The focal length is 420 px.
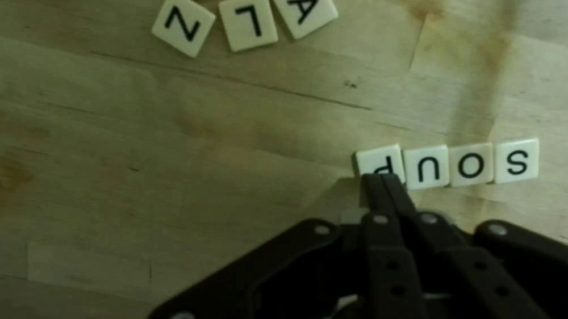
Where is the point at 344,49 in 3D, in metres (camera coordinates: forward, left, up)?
(0.163, -0.024, 0.043)

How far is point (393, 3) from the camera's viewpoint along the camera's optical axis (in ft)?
0.511

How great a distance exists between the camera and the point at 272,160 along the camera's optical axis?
18.1 cm

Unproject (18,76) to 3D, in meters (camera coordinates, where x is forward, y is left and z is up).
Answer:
(0.174, 0.107, 0.034)

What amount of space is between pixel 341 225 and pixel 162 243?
0.338 ft

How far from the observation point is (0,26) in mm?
167

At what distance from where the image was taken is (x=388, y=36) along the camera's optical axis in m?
0.160

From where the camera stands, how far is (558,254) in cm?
10.5

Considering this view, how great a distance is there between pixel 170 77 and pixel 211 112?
0.069 ft

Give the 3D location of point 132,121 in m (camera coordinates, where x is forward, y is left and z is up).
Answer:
(0.178, 0.064, 0.016)

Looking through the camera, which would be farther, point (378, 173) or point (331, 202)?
point (331, 202)

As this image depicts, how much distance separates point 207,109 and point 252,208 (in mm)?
49

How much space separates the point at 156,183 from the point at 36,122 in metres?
0.055

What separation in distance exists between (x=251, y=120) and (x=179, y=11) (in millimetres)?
50

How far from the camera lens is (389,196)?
144 mm

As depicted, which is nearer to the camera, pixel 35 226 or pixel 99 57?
pixel 99 57

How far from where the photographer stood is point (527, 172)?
17.3 centimetres

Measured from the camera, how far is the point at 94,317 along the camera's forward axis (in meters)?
0.217

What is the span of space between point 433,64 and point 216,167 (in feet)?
0.328

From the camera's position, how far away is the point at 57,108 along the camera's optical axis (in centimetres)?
17.8
